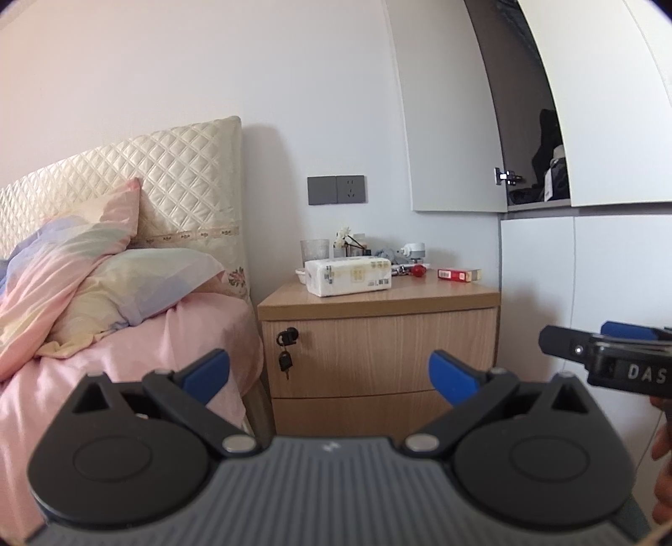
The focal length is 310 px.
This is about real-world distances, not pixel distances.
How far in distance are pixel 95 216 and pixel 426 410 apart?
90.1cm

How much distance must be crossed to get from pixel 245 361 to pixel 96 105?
112.8 centimetres

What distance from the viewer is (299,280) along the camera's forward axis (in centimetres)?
76.2

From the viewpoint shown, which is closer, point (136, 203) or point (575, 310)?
point (575, 310)

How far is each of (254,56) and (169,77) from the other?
1.035ft

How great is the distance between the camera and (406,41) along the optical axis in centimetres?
82.7

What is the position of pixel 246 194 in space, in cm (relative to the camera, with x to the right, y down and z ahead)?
(-26.4, -25.9, 89.2)

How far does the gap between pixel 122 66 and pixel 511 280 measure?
1.641 metres

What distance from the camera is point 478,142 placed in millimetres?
892

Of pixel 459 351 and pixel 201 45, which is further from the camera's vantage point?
pixel 201 45

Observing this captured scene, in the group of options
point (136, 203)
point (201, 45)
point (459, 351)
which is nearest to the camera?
point (459, 351)

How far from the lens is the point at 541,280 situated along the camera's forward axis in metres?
0.757

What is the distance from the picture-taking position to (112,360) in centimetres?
27.6

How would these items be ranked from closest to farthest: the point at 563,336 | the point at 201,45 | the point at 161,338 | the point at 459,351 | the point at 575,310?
the point at 563,336 < the point at 161,338 < the point at 459,351 < the point at 575,310 < the point at 201,45

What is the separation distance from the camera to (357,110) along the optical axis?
34.70 inches

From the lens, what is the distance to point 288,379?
0.507 metres

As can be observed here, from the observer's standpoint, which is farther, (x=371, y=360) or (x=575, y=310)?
(x=575, y=310)

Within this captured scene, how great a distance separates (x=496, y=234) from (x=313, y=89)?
2.558 feet

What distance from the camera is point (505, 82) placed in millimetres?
857

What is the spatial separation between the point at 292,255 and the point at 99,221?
0.573 metres

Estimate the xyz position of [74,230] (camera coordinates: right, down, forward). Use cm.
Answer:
(-61.8, -11.7, 54.3)

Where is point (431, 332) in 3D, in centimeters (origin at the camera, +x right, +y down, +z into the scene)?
(16.2, 8.8, 49.1)

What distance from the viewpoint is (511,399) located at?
0.078 metres
